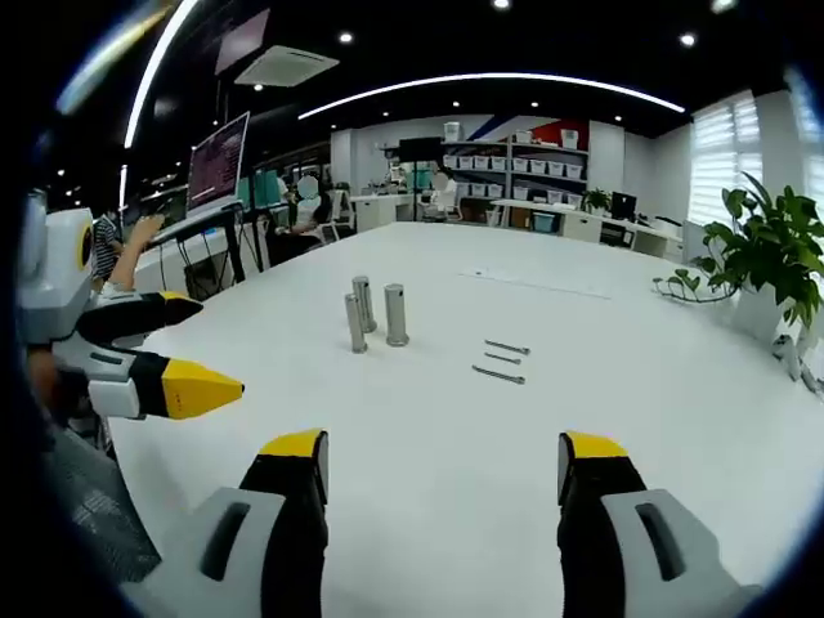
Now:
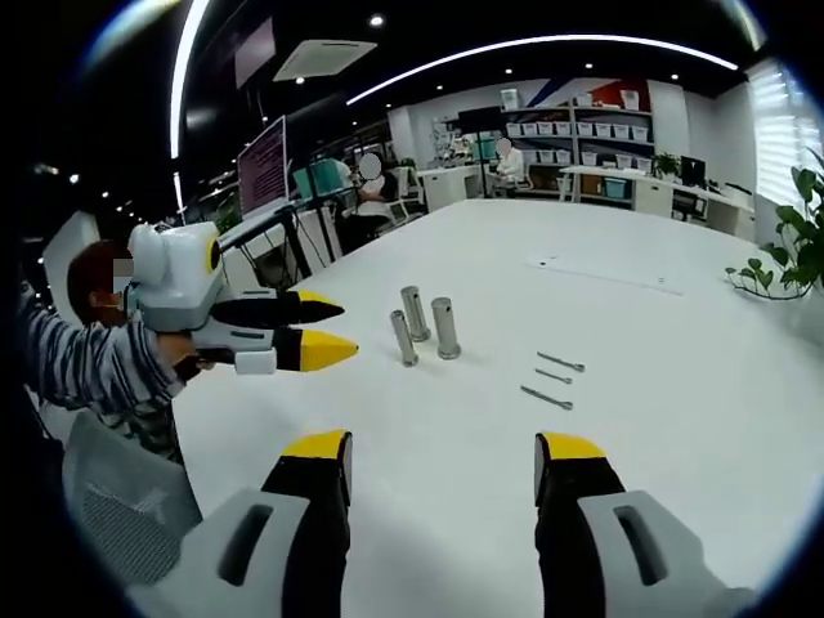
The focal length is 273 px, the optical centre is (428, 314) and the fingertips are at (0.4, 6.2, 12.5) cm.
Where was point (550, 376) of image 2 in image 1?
[499, 358]
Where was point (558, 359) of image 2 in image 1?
[505, 345]
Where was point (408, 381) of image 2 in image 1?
[360, 367]
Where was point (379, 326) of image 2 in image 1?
[324, 320]
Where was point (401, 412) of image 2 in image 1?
[355, 393]
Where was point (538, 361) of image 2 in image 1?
[486, 347]
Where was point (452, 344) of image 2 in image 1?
[401, 333]
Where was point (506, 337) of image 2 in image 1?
[452, 329]
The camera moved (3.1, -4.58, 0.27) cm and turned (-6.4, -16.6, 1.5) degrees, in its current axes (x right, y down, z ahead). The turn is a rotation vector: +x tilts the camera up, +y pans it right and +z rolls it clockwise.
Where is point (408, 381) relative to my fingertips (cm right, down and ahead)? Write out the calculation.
Same point in image 1: (360, 367)
Lens distortion: small
Without the rotation = (360, 367) rotated by (6.4, 16.6, -1.5) degrees = (442, 335)
Disparity in y = 335 − 381 = -46 px
Pixels from centre = 335 − 314 = 21 px
Depth = (focal length × move down − pixels from centre × move ahead) ÷ disparity = (273 × (-4.58) − 21 × 0.27) ÷ (-46) = (-1250.34 − 5.67) ÷ (-46) = -1256.01 ÷ (-46) = 27.3 cm
Right of the camera ≈ -2.1 cm
Down from the camera ≈ 6.9 cm
From the fingertips = (right, down, depth) − fingertips = (-2.1, 6.9, 27.3) − (0.4, 6.2, 12.5) = (-2.5, 0.7, 14.8) cm
Between the fingers? no
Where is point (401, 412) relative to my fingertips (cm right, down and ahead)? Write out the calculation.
Same point in image 1: (355, 393)
Lens distortion: small
Without the rotation = (355, 393) rotated by (6.4, 16.6, -1.5) degrees = (438, 359)
Disparity in y = 359 − 412 = -53 px
Pixels from centre = 359 − 314 = 45 px
Depth = (focal length × move down − pixels from centre × move ahead) ÷ disparity = (273 × (-4.58) − 45 × 0.27) ÷ (-53) = (-1250.34 − 12.15) ÷ (-53) = -1262.49 ÷ (-53) = 23.8 cm
Right of the camera ≈ -2.5 cm
Down from the camera ≈ 9.0 cm
From the fingertips = (right, down, depth) − fingertips = (-2.5, 9.0, 23.8) − (0.4, 6.2, 12.5) = (-2.9, 2.8, 11.3) cm
Between the fingers? no
